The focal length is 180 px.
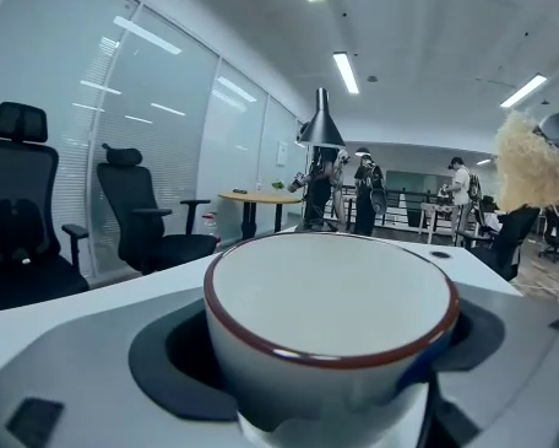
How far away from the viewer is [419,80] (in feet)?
8.39

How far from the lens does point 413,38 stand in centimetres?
160.2

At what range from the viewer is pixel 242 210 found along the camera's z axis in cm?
274.9

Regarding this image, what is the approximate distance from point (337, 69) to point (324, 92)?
3.88 meters

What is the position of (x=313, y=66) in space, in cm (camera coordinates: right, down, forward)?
(57.2, -336.5, 307.8)

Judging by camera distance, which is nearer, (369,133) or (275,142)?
(275,142)

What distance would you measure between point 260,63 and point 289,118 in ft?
4.13

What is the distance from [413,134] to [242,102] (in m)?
3.89

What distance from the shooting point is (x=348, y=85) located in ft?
8.49

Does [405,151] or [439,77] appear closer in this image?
[439,77]

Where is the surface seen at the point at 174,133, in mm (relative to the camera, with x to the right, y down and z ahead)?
(-1087, -850, 1664)

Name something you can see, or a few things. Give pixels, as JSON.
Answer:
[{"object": "cup", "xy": [330, 339]}, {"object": "scrubber", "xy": [532, 163]}]

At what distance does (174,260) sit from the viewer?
3.361ft

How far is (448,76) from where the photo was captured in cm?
206.4

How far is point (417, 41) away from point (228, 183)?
12.966ft

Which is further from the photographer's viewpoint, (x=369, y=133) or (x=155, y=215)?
(x=369, y=133)

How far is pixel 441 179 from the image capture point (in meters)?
3.81

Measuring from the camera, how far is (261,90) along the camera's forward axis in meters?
2.50
